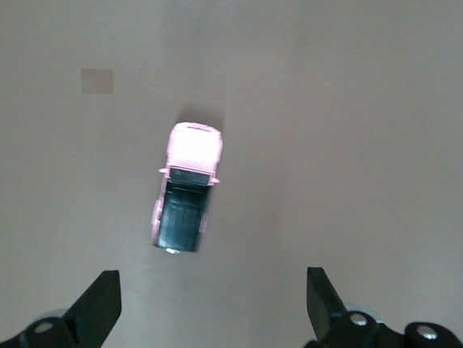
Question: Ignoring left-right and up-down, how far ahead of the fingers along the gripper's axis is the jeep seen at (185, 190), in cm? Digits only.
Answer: 14

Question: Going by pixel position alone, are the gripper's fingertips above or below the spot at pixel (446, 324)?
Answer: Above

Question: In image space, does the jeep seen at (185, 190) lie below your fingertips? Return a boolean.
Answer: False

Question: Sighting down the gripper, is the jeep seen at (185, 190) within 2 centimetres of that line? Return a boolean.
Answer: False

